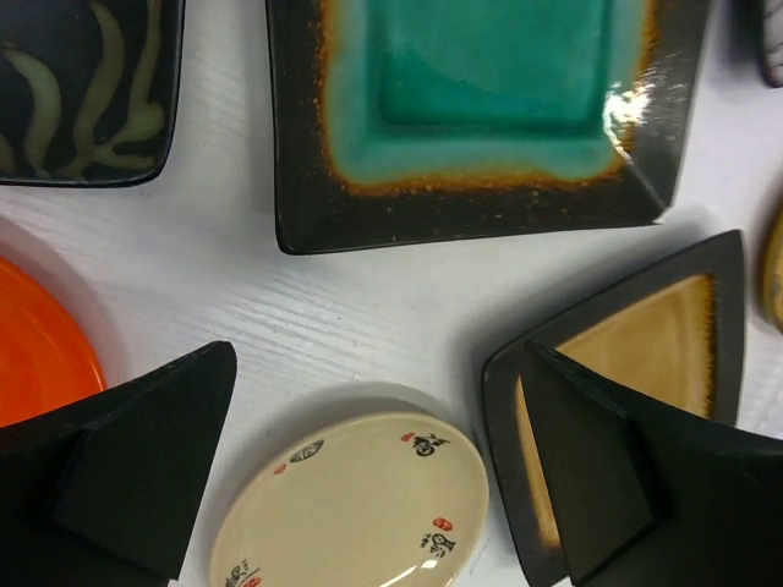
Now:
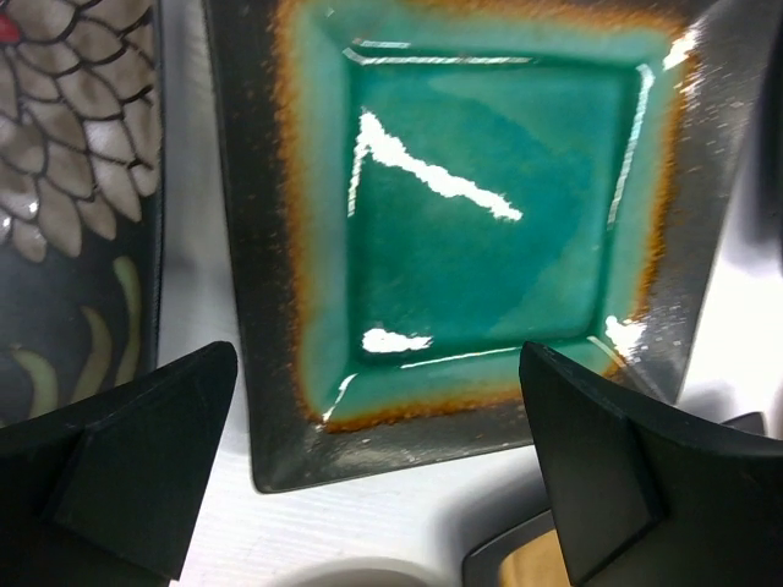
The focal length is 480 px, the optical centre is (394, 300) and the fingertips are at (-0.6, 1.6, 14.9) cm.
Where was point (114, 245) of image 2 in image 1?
out of view
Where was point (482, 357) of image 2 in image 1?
[497, 136]
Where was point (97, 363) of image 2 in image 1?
[107, 73]
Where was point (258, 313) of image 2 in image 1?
[289, 19]
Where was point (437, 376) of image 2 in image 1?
[455, 150]
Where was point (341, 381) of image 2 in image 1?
[362, 142]
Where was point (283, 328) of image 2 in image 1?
[310, 52]
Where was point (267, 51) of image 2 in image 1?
out of view
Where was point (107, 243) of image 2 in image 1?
out of view
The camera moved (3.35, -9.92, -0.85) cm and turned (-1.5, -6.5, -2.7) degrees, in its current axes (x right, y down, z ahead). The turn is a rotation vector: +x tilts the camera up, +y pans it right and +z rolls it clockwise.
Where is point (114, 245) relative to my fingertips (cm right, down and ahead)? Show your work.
Match in image 1: out of view, so can't triangulate
Depth by eye ≈ 15.0 cm
Right of the camera ≈ -8.9 cm
Down from the camera ≈ -1.7 cm
Offset = (right, down, depth) - fingertips = (-8.9, -1.7, 15.0) - (-0.6, 1.6, 14.9) = (-8.3, -3.3, 0.1) cm
Would the fingertips close on that exact spot? no
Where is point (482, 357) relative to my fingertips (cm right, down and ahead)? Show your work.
Match in image 1: (497, 136)
Lens distortion: small
Corrected for the turn = (497, 136) rotated by (1.5, 6.5, 2.7) degrees = (565, 123)
Shift in y = 123 - 357 = -234 px
Pixels from centre = 123 - 300 = -177 px
Depth = (focal length · move down - pixels from centre · move ahead) / shift = (480 · (-9.92) - (-177) · (-0.85)) / (-234) = (-4761.6 - 150.45) / (-234) = -4912.05 / (-234) = 21.0 cm
Right of the camera = (x - centre x) · depth / focal length = (482 - 394) · 21.0 / 480 = 3.9 cm
Down from the camera = (y - centre y) · depth / focal length = (357 - 300) · 21.0 / 480 = 2.5 cm
Offset = (right, down, depth) - fingertips = (3.9, 2.5, 21.0) - (-0.6, 1.6, 14.9) = (4.5, 0.9, 6.1) cm
Would the fingertips close on that exact spot? no
